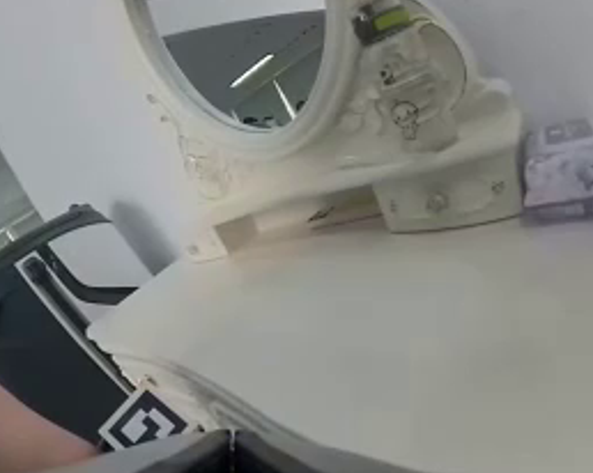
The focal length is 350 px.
depth at the point at (x=237, y=194):
0.795 metres.
nearer to lens (the point at (x=325, y=187) / the point at (x=424, y=377)):
The point at (x=424, y=377).
deeper object, the point at (x=345, y=377) vs the point at (x=288, y=281):
The point at (x=288, y=281).
range to the point at (x=171, y=230):
1.117 metres.
Euclidean the point at (x=309, y=419)–the point at (x=237, y=194):
0.612 metres.
viewer distance to the point at (x=309, y=419):
0.253 metres.
point-to-point distance the point at (x=325, y=187)–the point at (x=171, y=230):
0.775 metres.
